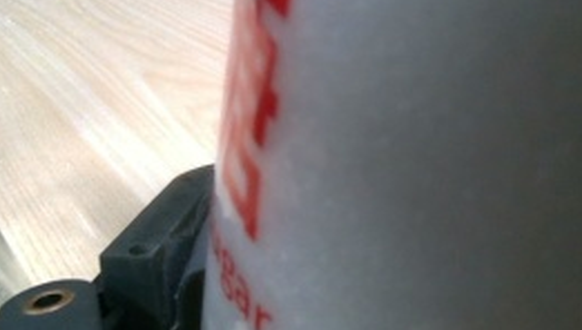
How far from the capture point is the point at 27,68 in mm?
322

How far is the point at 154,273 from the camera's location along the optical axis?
0.077 meters

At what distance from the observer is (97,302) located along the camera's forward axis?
7.5 centimetres

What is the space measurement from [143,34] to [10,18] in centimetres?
12.1

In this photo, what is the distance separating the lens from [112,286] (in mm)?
78

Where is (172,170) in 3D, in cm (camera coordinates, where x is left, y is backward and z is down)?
(5.1, -22.4, 0.2)

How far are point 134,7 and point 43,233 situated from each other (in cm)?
26.0

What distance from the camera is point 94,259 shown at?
18.4cm

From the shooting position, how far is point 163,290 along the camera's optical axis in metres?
0.078

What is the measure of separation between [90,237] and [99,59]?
170 mm

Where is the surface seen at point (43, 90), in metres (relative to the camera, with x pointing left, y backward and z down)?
(0.141, -0.297, -0.043)

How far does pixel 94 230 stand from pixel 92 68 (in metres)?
0.155

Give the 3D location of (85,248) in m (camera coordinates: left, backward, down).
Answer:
(0.075, -0.189, 0.031)

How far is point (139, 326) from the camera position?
0.079 metres

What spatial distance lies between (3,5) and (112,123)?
246mm

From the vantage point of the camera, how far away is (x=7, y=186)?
22.4cm

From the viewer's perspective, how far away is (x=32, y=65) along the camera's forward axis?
326 mm
